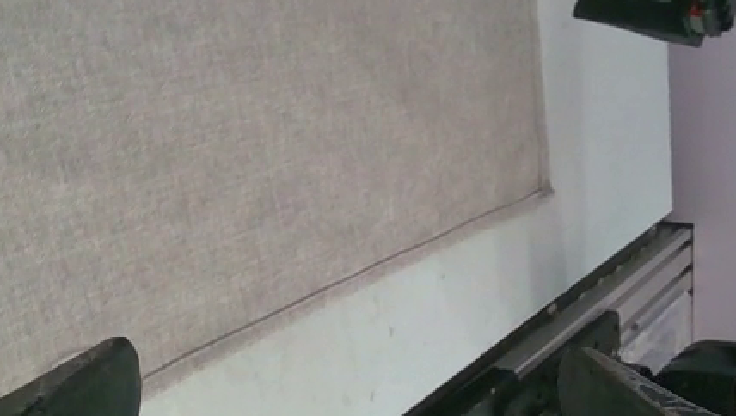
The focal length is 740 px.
1. how much further back is the surface at (592, 136) compared to the surface at (83, 0)
Tell me briefly.
Around 337 mm, I think.
2. how much further back is the surface at (671, 329) compared to the surface at (508, 79)
Tell me briefly.
Around 269 mm, I think.
3. how much further back is the surface at (305, 341) compared to the surface at (54, 250)
Tell me briefly.
Around 104 mm, I think.
4. How far from the camera would you say the surface at (11, 122) is? Tell me briefly.
Around 269 mm.
5. So how far is the surface at (305, 341) from the surface at (508, 79)? Answer in a sentence.
I'd say 245 mm.
6. Distance from the surface at (83, 0) to the surface at (54, 250)? Tell me briefly.
Best guess: 97 mm.
